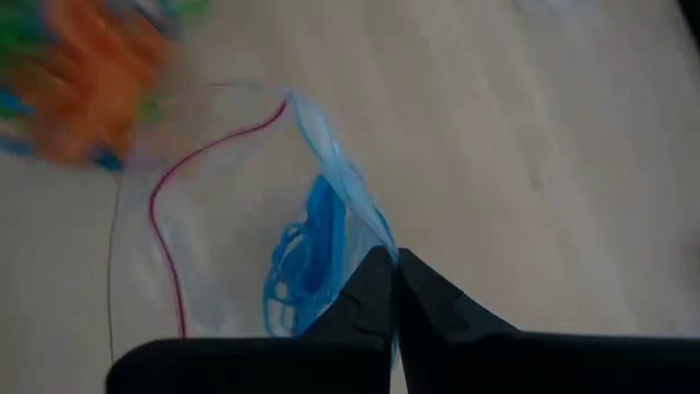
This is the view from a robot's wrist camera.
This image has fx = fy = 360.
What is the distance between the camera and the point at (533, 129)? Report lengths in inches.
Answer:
About 11.6 in.
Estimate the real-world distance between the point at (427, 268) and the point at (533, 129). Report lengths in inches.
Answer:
About 10.2 in.
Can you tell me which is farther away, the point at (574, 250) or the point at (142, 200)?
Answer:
The point at (574, 250).
